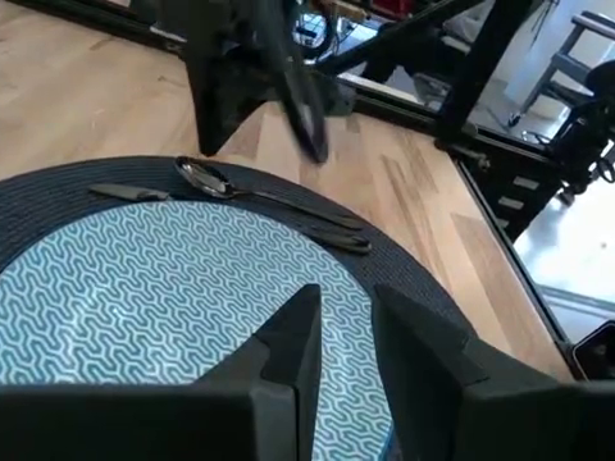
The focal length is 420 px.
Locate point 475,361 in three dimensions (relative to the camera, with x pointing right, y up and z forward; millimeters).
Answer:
(27, -21, 65)

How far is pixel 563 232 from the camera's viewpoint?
2.313 m

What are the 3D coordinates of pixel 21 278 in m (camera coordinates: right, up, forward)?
(-0.146, -0.025, 0.212)

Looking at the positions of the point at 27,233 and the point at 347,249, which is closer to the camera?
the point at 27,233

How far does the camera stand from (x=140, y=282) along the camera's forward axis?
24.3cm

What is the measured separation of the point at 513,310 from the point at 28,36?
598 millimetres

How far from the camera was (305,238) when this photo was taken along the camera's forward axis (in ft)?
1.010

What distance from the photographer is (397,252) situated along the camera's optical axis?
367mm

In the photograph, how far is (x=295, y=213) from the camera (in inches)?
14.45

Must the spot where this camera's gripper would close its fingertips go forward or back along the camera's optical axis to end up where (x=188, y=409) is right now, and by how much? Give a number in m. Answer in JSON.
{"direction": "back", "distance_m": 0.075}

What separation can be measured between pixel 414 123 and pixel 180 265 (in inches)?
19.11

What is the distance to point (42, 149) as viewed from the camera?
33.9 centimetres

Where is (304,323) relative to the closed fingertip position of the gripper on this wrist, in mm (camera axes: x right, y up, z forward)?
(-13, 2, -29)

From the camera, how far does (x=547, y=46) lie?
3194 mm

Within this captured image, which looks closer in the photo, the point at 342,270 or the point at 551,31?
the point at 342,270

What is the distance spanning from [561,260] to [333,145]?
2.013 meters

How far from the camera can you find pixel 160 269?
0.254 metres

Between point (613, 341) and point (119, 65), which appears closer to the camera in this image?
point (613, 341)

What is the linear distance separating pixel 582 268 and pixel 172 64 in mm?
2228

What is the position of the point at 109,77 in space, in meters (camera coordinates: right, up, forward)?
(-0.223, 0.172, 0.470)

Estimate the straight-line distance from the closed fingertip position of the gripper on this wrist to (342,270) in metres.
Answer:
0.185

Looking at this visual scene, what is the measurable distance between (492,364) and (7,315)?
0.216 m

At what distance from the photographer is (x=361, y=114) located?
62.3 centimetres

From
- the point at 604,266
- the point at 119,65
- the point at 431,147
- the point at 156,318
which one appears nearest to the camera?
the point at 156,318

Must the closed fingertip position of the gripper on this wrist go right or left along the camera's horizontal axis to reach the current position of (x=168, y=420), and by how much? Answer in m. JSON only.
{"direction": "left", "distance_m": 0.023}

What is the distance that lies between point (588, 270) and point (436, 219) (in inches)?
81.81

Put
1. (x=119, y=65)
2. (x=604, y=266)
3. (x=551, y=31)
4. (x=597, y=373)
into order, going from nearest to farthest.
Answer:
1. (x=597, y=373)
2. (x=119, y=65)
3. (x=604, y=266)
4. (x=551, y=31)
